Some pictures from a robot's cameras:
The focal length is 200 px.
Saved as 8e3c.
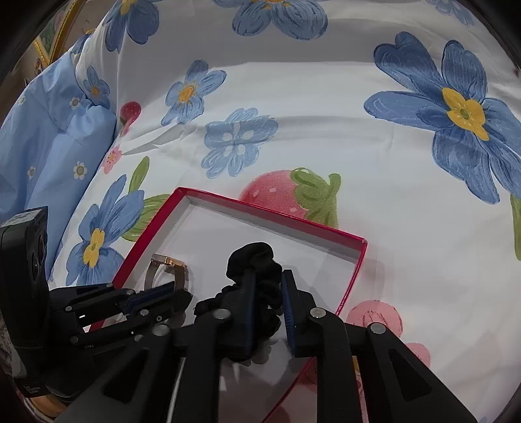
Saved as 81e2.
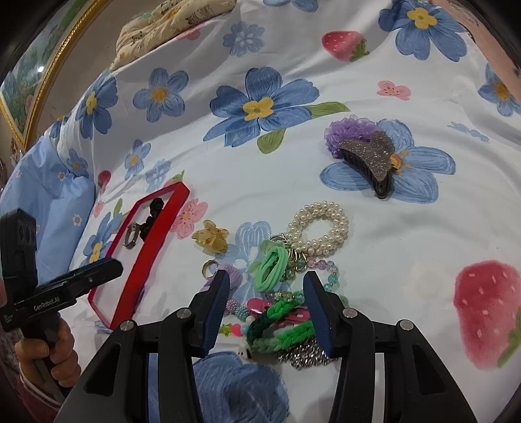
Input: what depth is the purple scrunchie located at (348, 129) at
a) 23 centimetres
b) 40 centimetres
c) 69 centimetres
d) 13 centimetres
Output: a
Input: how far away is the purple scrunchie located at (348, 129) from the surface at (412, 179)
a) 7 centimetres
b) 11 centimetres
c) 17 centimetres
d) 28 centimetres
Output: b
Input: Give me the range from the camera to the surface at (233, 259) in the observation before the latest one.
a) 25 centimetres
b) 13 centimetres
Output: b
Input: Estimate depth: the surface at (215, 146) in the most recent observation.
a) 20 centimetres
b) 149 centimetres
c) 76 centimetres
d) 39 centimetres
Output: d
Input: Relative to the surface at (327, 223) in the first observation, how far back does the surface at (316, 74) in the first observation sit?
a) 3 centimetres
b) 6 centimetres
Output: b
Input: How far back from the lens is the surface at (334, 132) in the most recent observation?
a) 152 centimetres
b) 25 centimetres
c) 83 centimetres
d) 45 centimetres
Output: b
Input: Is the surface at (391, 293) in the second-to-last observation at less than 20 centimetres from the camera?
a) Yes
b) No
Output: a
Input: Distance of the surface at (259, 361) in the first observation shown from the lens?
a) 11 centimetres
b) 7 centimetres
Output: a
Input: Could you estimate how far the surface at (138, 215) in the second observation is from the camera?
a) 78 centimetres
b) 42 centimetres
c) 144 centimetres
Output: b
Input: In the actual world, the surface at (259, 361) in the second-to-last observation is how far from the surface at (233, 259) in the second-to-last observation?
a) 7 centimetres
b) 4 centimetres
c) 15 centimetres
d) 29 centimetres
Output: a
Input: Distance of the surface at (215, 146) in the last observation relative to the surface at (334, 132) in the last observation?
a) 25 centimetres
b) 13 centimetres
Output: a
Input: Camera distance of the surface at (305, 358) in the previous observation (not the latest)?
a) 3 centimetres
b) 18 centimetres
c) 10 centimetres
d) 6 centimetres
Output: c
